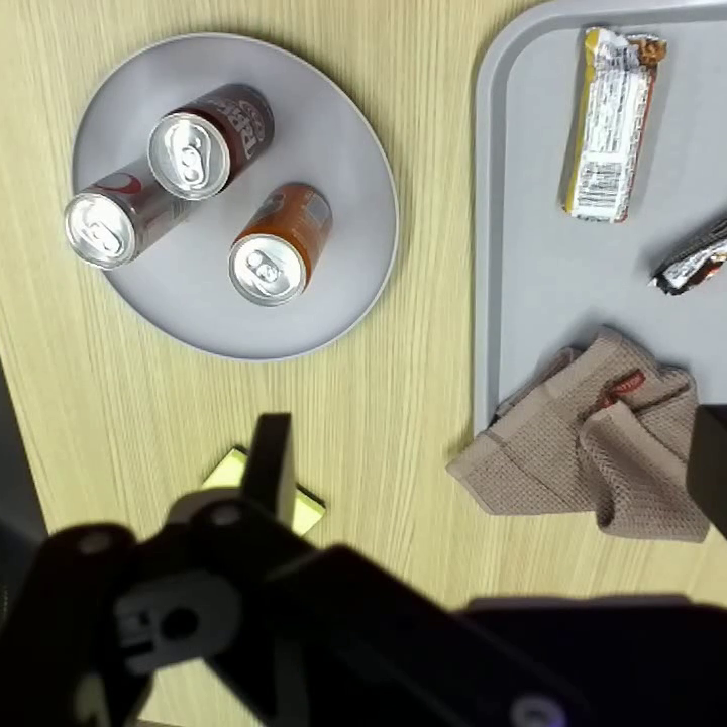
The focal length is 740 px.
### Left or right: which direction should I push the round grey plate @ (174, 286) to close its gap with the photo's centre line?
right

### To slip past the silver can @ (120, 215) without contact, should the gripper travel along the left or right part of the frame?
right

